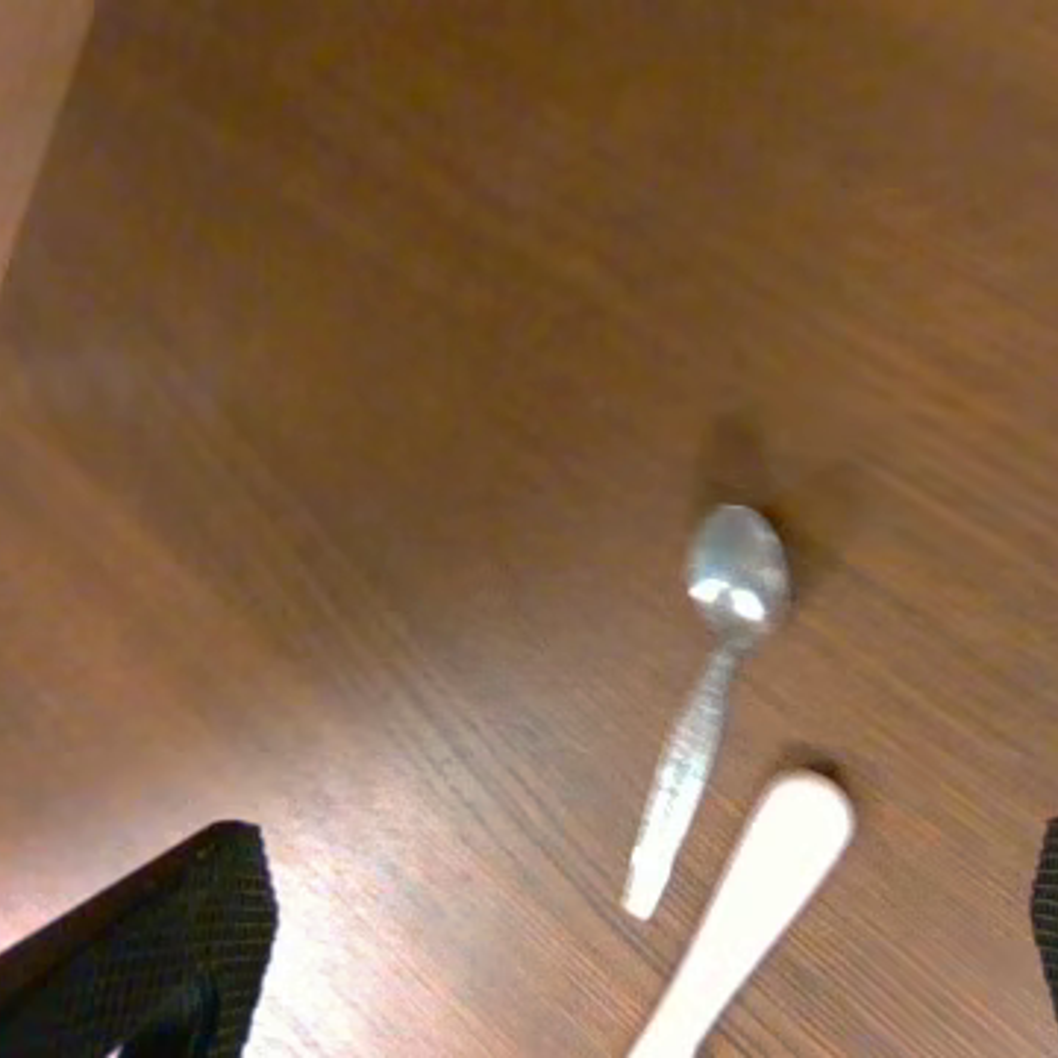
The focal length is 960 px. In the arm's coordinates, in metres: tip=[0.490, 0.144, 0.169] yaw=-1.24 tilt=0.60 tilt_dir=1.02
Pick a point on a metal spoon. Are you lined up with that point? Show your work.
Metal spoon: at (739, 568)
Where the gripper would land if lowered straight down: (920, 659)
Error right in the picture ≈ -0.046 m
Error up in the picture ≈ 0.023 m
Picture right, in the arm's axes = (cos(yaw), sin(yaw)) = (cos(-1.24), sin(-1.24)) = (0.325, -0.946)
Picture up, in the arm's axes = (-sin(yaw), cos(yaw)) = (0.946, 0.325)
Move = error right × picture right + error up × picture up = -0.046 × (0.325, -0.946) + 0.023 × (0.946, 0.325) = (0.007, 0.051) m
Goal = tip + move = (0.490, 0.144) + (0.007, 0.051) = (0.497, 0.195) m
Distance to move = √(0.007² + 0.051²) = 0.051 m
Lined up (within 0.02 m)? 0.051 ≥ 0.02, so no
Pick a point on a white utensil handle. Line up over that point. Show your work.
White utensil handle: at (797, 833)
Where the gripper would land if lowered straight down: (920, 659)
Error right in the picture ≈ -0.032 m
Error up in the picture ≈ -0.050 m
Picture right, in the arm's axes = (cos(yaw), sin(yaw)) = (cos(-1.24), sin(-1.24)) = (0.325, -0.946)
Picture up, in the arm's axes = (-sin(yaw), cos(yaw)) = (0.946, 0.325)
Move = error right × picture right + error up × picture up = -0.032 × (0.325, -0.946) + (-0.050) × (0.946, 0.325) = (-0.058, 0.014) m
Goal = tip + move = (0.490, 0.144) + (-0.058, 0.014) = (0.432, 0.158) m
Distance to move = √((-0.058)² + 0.014²) = 0.060 m
Lined up to begin with (within 0.02 m)? 0.060 ≥ 0.02, so no
